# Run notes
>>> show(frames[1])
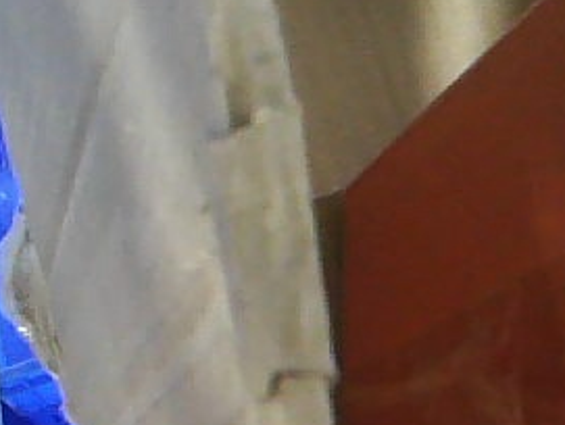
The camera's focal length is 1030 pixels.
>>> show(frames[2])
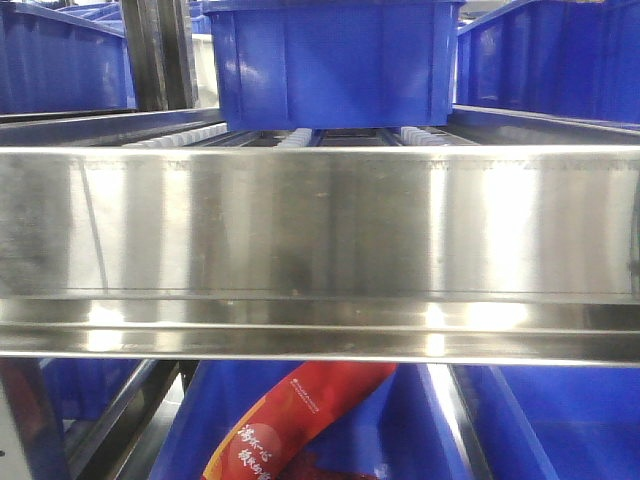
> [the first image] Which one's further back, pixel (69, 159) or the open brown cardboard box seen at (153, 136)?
Pixel (69, 159).
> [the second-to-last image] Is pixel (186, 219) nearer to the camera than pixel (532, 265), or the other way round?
Pixel (186, 219).
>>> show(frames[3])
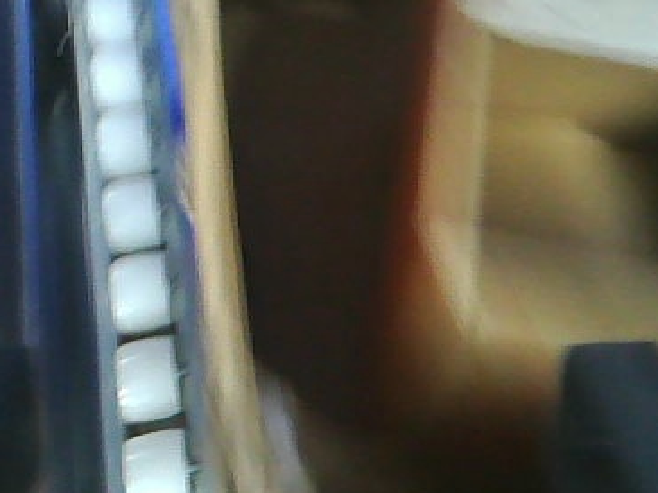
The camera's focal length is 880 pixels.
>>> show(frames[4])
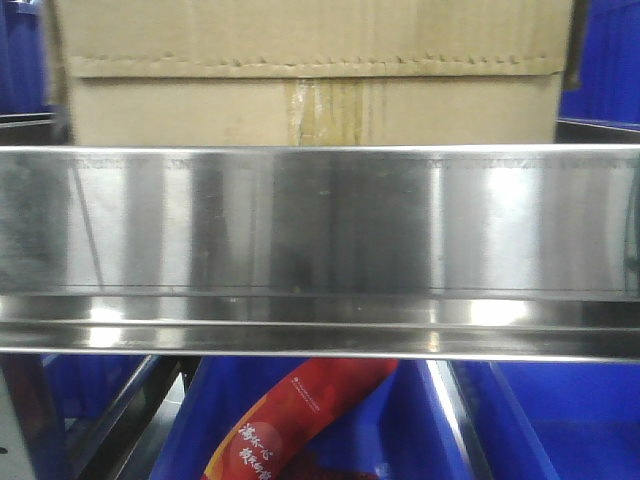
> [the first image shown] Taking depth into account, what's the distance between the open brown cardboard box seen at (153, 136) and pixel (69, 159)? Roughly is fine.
0.05 meters.
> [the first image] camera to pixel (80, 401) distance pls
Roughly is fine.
0.18 meters.
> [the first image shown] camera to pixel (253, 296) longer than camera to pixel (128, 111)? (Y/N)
N.
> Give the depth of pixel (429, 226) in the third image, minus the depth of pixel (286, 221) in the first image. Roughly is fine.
0.12 meters.
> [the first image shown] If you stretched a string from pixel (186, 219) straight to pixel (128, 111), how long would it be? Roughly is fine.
0.02 meters.
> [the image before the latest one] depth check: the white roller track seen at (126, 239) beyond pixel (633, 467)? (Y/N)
Y.
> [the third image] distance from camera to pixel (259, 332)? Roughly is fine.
0.35 meters.
